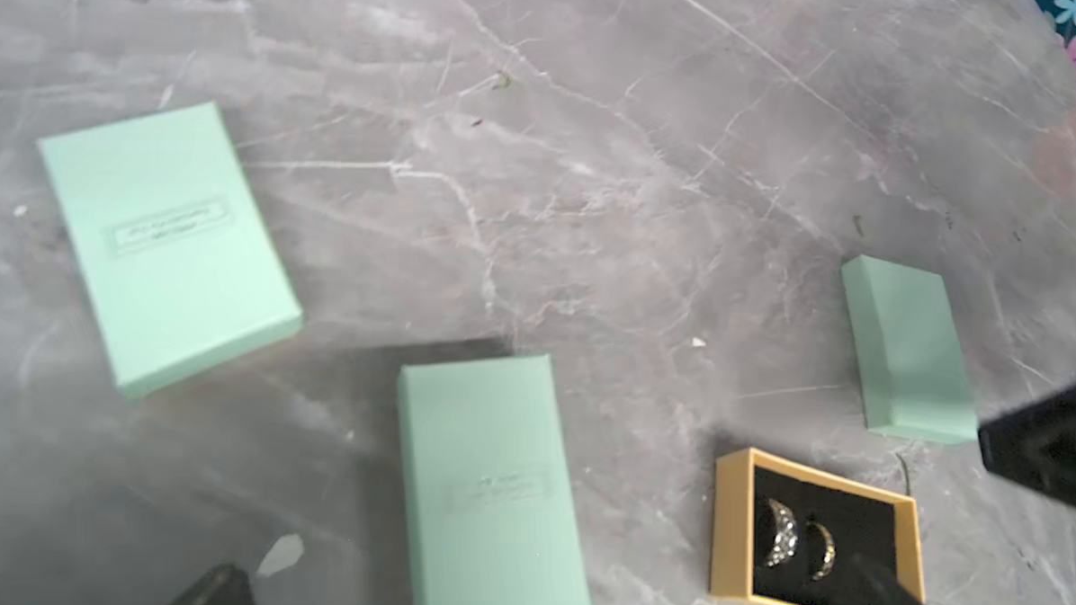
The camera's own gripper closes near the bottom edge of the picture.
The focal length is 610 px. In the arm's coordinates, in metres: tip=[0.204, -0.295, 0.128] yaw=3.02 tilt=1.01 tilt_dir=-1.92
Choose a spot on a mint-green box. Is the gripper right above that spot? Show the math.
Mint-green box: at (489, 508)
Spot straight below the gripper: (445, 600)
Error right in the image ≈ 0.011 m
Error up in the image ≈ 0.024 m
Image right, in the arm's axes = (cos(yaw), sin(yaw)) = (cos(3.02), sin(3.02)) = (-0.993, 0.121)
Image up, in the arm's axes = (-sin(yaw), cos(yaw)) = (-0.121, -0.993)
Move = error right × image right + error up × image up = 0.011 × (-0.993, 0.121) + 0.024 × (-0.121, -0.993) = (-0.014, -0.023) m
Target = tip + move = (0.204, -0.295) + (-0.014, -0.023) = (0.190, -0.318) m
Distance to move = √((-0.014)² + (-0.023)²) = 0.027 m
Lined up (within 0.02 m)? 0.027 ≥ 0.02, so no
